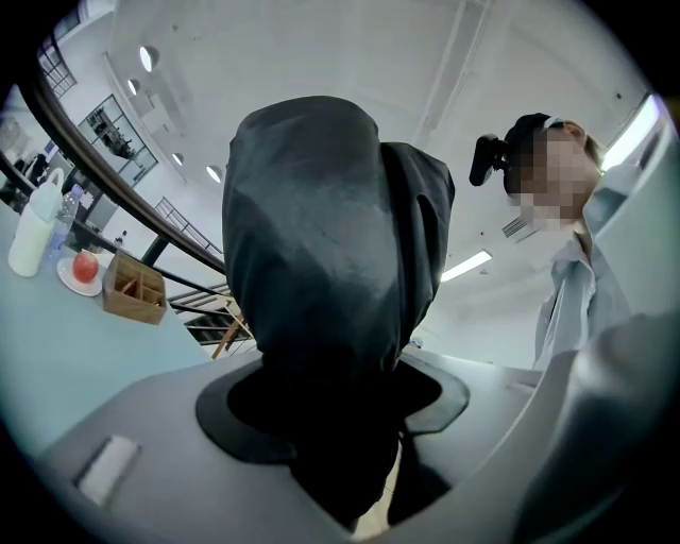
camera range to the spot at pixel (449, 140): 4.8 feet
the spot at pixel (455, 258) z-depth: 9.9 feet
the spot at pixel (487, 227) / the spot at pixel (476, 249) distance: 1.7 feet
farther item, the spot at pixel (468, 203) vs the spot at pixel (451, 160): The spot at pixel (468, 203)
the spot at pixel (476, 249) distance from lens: 8.2 feet
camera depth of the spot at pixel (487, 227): 6.8 feet
